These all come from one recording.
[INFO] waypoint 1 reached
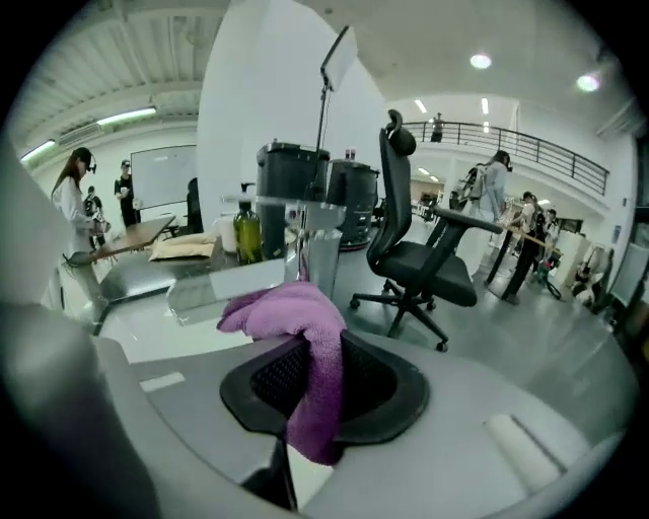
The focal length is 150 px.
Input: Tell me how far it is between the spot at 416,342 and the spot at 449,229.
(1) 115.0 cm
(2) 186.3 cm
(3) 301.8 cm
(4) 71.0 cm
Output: 4
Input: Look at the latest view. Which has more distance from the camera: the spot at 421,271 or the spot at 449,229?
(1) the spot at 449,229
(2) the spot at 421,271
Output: 2
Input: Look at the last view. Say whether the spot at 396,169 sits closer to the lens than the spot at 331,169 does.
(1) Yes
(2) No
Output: 1
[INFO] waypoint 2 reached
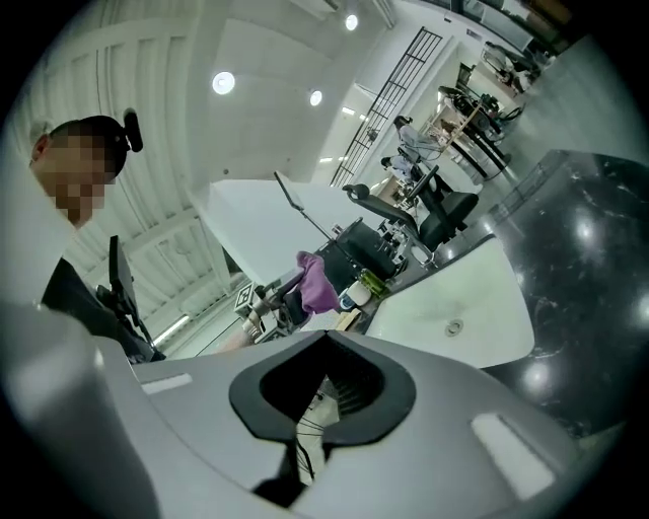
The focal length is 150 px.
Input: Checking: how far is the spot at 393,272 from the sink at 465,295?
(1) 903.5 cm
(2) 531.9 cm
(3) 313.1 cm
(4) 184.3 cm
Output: 4
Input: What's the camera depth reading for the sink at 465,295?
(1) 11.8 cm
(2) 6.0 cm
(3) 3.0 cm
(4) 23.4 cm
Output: 4
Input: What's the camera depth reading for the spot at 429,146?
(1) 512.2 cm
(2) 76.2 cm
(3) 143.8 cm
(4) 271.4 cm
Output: 3
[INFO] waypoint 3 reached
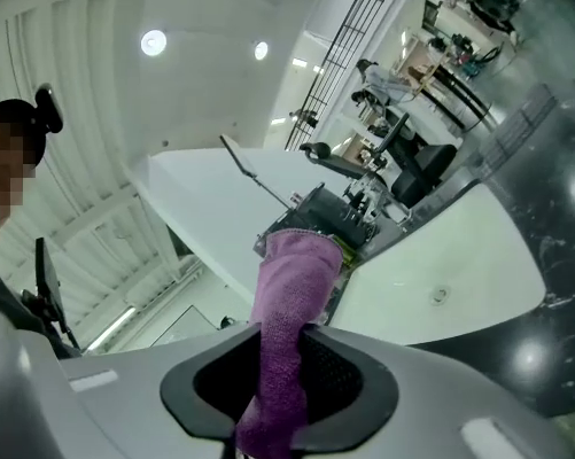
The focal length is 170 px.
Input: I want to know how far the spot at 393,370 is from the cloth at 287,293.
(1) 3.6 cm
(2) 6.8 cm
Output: 2
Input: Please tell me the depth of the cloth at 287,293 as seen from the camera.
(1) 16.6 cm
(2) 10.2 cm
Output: 2
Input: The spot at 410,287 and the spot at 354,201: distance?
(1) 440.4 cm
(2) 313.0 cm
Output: 2
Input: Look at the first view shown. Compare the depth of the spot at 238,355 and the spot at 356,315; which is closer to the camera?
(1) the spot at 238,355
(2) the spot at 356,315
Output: 1
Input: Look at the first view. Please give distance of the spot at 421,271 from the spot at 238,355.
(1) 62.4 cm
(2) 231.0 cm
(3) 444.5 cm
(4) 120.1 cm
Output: 1
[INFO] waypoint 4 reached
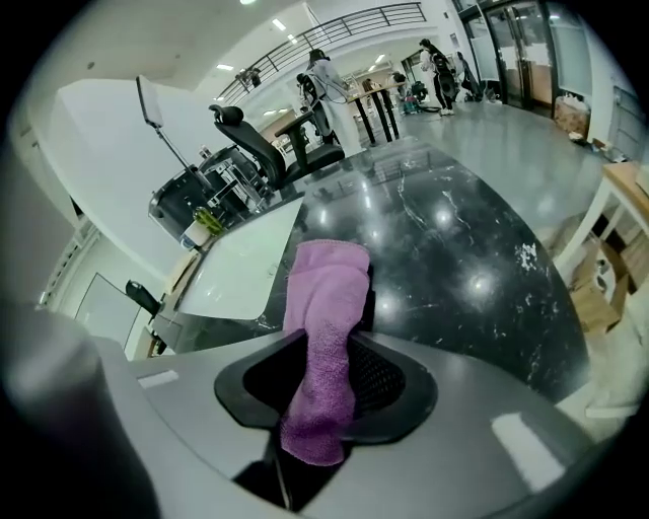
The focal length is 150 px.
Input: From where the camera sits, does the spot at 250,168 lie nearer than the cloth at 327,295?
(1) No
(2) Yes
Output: 1
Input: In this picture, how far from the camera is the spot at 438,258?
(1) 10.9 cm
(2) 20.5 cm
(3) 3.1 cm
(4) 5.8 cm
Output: 1
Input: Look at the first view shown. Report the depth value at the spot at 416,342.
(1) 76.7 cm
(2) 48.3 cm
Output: 1
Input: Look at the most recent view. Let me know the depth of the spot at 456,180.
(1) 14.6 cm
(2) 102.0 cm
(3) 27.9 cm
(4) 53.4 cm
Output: 1
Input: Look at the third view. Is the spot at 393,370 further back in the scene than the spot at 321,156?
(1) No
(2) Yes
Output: 1
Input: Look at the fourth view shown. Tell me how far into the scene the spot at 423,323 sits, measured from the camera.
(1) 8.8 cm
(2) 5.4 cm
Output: 1
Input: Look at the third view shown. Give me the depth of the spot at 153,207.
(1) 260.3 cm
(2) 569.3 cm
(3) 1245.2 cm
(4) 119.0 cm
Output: 4
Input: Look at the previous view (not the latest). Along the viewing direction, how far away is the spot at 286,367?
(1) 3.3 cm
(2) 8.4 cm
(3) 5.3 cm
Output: 2
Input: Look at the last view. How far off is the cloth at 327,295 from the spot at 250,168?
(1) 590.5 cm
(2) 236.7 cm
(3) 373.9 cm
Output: 2
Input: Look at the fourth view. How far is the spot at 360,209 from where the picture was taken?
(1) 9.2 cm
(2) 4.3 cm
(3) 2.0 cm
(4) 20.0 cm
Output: 4
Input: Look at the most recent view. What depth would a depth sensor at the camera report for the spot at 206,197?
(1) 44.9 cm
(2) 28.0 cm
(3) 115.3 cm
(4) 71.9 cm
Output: 3
